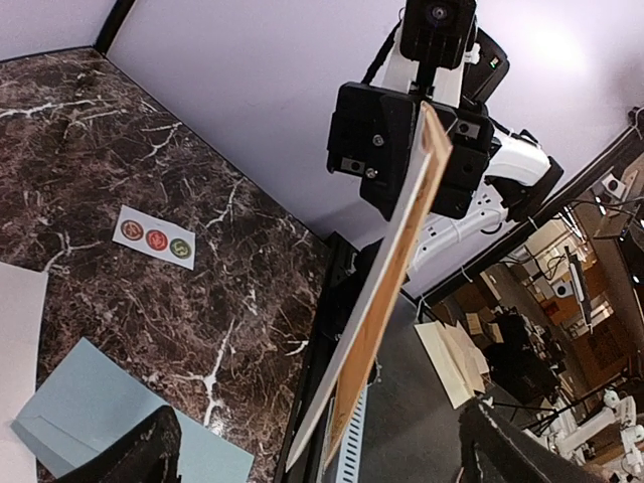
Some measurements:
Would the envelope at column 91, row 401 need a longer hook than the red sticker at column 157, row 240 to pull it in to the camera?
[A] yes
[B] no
[B] no

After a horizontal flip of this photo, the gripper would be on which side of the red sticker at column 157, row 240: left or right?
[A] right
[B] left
[B] left

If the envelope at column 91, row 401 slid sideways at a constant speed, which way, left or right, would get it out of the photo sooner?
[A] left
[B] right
[A] left

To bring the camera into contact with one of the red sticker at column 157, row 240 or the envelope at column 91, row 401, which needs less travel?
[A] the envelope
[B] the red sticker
[A] the envelope

